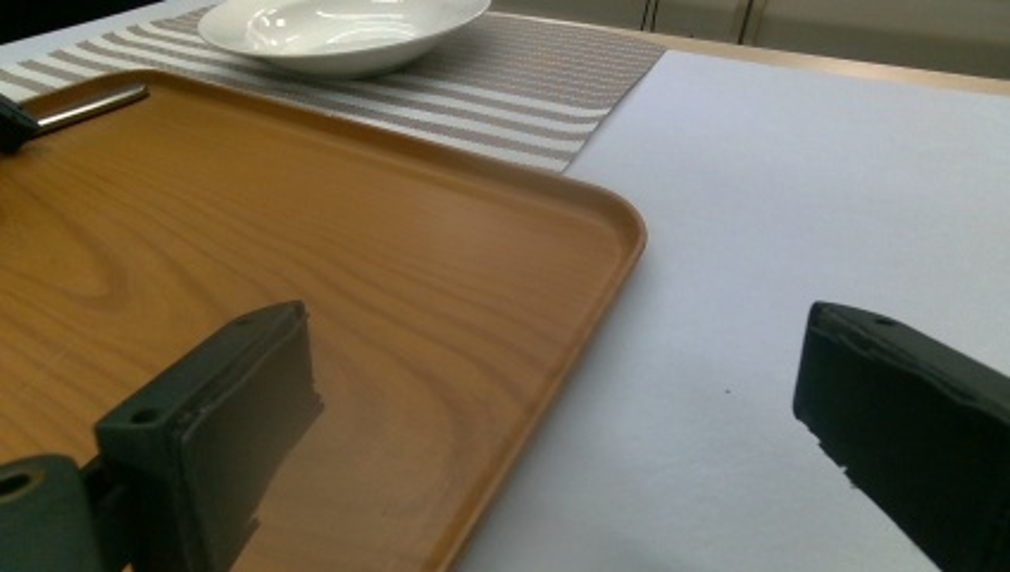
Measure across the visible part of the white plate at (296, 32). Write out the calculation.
Physical size ≈ 15.7 cm
Opposite edges: (206, 39), (439, 39)
Size in pixels = 439 - 206 = 233 px
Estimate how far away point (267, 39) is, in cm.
39.6
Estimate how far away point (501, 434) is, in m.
0.156
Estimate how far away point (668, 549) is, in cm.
13.4
